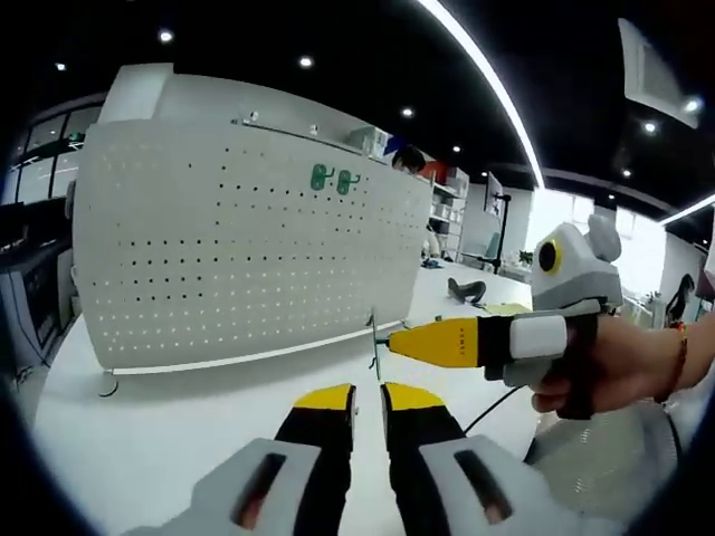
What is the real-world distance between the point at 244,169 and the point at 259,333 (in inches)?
10.28

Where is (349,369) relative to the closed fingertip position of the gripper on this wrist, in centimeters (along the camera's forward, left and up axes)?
(27.2, 2.3, -11.9)

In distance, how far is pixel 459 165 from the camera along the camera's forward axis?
191.43 inches

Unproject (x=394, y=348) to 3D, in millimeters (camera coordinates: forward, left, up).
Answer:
(108, -15, -36)

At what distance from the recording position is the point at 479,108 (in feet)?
8.318

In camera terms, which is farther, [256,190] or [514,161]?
[514,161]

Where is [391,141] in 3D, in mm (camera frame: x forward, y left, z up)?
(3626, -485, 2292)

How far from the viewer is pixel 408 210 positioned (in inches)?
20.61

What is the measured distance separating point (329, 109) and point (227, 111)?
144.4 cm

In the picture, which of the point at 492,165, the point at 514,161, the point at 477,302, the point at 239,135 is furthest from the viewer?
the point at 492,165

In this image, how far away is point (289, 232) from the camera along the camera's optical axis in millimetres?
354

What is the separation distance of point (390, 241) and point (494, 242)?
1.853m

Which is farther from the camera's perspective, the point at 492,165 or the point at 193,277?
the point at 492,165

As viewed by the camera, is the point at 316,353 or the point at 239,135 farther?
the point at 316,353

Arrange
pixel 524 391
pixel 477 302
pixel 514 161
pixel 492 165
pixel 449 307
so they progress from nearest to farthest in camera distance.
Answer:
1. pixel 524 391
2. pixel 449 307
3. pixel 477 302
4. pixel 514 161
5. pixel 492 165

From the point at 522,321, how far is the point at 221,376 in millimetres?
388

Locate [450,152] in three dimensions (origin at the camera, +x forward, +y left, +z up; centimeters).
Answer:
(435.0, -187.0, 259.5)

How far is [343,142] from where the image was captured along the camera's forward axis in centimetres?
300.9

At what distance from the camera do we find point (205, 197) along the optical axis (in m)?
0.252

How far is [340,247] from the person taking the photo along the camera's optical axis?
426 mm

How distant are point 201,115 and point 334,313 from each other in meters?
2.736

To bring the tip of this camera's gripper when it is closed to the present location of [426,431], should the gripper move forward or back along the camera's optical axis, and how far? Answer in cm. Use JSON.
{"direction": "back", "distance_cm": 6.2}

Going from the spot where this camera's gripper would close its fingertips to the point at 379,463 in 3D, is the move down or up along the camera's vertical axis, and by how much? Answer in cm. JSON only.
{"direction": "down", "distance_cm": 17.0}

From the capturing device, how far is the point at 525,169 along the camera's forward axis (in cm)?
380.3

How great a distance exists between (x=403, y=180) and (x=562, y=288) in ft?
1.409

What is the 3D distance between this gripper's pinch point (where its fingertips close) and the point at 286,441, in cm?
6.8

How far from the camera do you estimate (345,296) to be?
46.9cm
